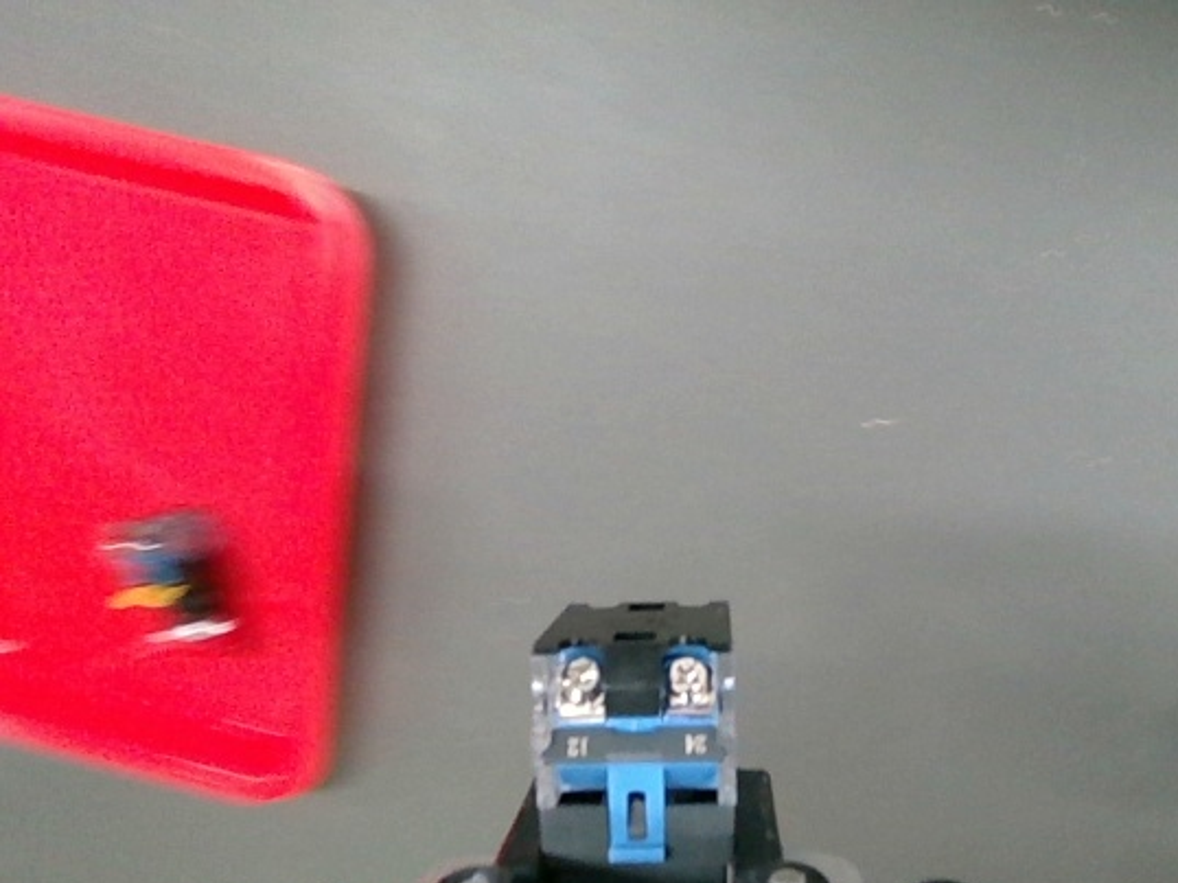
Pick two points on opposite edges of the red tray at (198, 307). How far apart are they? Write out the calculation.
True size ≈ 33.7 cm
Edge pixels: (187, 139), (187, 787)
Size in pixels = 787 − 139 = 648 px
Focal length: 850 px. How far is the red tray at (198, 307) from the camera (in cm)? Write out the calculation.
Distance from the camera = focal length × true size / size in pixels = 850 × 33.7 / 648 = 44.2 cm
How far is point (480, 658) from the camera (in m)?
0.453
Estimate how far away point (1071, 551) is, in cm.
40.2
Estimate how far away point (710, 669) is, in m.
0.122
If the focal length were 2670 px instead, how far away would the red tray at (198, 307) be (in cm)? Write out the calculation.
Distance from the camera = focal length × true size / size in pixels = 2670 × 33.7 / 648 = 138.9 cm
